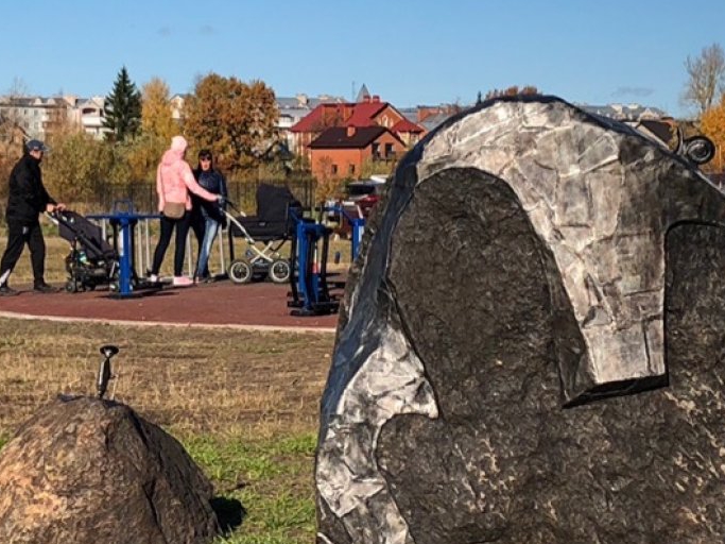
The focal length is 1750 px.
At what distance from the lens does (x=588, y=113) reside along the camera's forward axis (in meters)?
5.56

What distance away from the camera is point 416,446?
5482 millimetres

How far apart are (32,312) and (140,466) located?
508 inches

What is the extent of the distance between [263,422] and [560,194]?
21.2ft

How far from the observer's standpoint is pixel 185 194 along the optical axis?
23.4m

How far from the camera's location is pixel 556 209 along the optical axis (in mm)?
5492

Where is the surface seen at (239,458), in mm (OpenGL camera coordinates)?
(-719, -1087, -10210)

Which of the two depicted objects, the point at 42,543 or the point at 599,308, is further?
the point at 42,543

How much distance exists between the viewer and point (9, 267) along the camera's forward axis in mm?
22576

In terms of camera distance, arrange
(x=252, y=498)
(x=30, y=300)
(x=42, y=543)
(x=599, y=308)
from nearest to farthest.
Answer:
(x=599, y=308) → (x=42, y=543) → (x=252, y=498) → (x=30, y=300)

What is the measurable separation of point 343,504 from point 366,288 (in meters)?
0.77

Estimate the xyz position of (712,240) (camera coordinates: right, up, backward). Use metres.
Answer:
(1.10, 0.10, -5.50)

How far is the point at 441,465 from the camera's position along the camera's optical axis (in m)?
5.47

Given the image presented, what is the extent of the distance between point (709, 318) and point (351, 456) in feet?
3.96

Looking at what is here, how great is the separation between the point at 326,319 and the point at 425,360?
13.5m

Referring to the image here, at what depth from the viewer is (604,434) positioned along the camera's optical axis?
5.46 m

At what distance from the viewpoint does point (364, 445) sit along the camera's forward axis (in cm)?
549

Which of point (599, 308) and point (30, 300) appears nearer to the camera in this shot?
point (599, 308)

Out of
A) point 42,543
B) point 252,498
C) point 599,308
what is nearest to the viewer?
point 599,308

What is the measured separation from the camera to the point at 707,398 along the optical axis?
5.48 m

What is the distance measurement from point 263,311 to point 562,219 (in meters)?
14.8

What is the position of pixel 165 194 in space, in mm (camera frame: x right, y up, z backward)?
(-2630, 1023, -23449)
